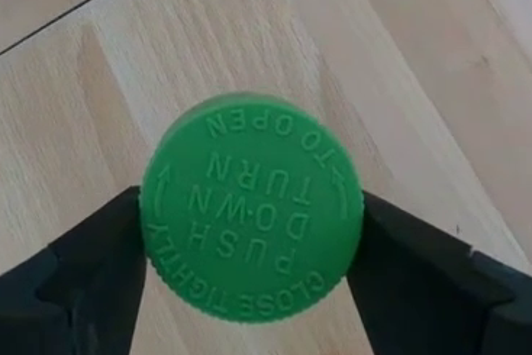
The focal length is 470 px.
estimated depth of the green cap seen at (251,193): 8.9 cm
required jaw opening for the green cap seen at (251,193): 4.3 cm
